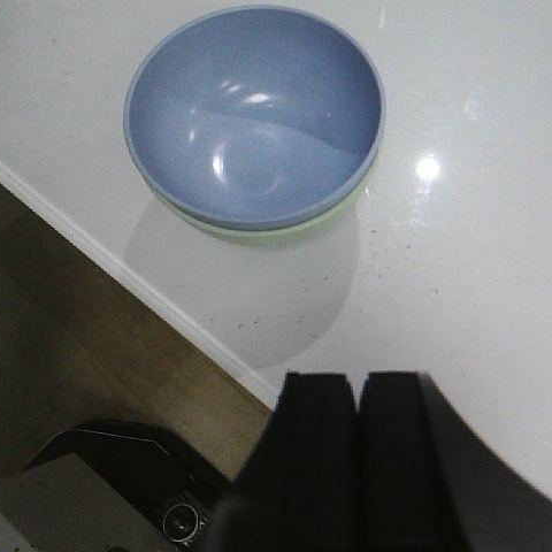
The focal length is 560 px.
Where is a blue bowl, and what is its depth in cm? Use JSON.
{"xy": [254, 112], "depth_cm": 35.5}
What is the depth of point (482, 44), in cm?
41.0
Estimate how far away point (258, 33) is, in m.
0.33
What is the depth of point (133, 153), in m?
0.28
